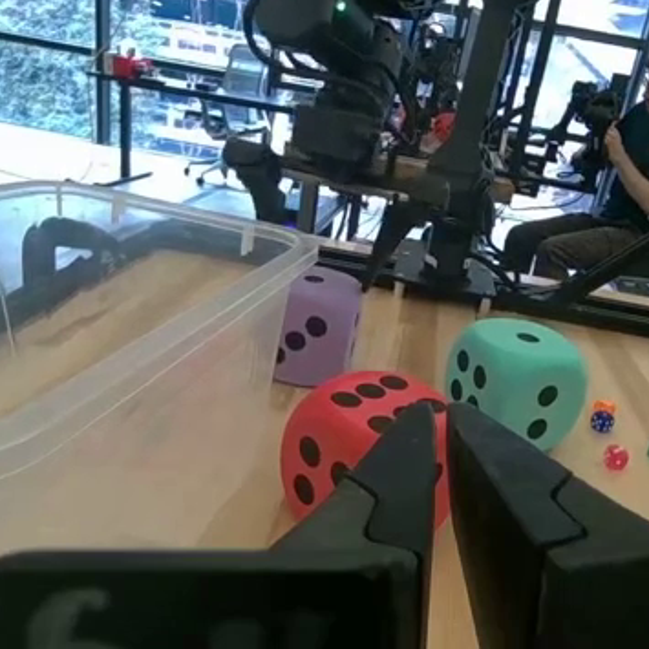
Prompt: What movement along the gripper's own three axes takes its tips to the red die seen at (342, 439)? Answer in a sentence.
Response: I'd say 0.035 m to the left, 0.101 m down and 0.165 m forward.

